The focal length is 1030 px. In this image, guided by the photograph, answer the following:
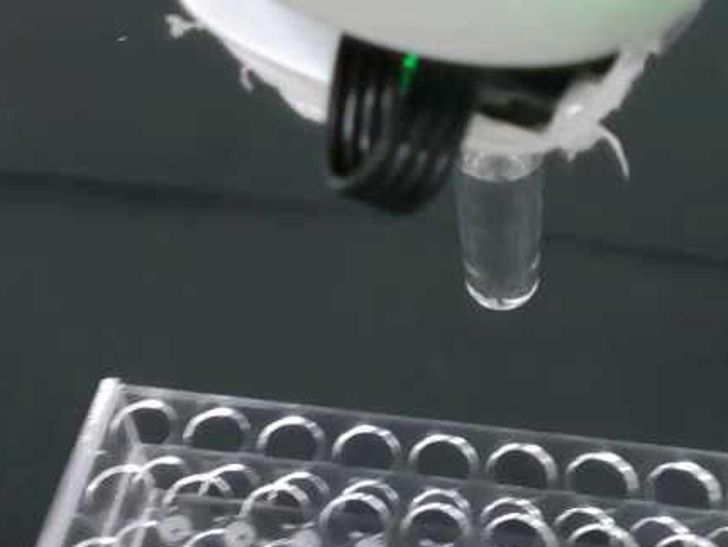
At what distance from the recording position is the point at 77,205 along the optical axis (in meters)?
0.49

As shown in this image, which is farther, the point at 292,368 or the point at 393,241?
the point at 393,241

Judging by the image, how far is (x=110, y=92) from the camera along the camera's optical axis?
0.55 metres

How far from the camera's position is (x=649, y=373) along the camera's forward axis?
1.389ft

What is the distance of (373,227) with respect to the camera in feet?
1.58

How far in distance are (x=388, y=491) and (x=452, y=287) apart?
0.367 ft

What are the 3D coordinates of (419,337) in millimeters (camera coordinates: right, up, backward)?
(23, -27, -439)

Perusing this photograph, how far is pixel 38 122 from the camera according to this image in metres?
0.54

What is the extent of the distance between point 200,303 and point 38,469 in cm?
9.9

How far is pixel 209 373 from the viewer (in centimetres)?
42.7

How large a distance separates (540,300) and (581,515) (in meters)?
0.11

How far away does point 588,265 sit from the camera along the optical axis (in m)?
0.47

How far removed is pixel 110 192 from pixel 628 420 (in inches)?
10.37

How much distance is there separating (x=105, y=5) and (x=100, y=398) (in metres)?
0.34

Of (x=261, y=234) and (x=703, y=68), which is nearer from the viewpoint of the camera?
(x=261, y=234)

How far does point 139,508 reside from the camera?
36.7cm

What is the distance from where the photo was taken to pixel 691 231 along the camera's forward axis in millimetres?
478

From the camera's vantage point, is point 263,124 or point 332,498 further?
point 263,124

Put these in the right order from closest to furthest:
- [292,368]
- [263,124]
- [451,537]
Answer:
[451,537] → [292,368] → [263,124]

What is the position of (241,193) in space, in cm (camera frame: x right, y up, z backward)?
(-5.9, 3.9, -49.9)

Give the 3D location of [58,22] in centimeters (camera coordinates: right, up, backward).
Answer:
(-17.4, 14.3, -59.5)

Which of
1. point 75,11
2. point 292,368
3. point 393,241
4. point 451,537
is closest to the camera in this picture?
point 451,537

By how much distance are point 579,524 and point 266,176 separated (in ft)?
0.76
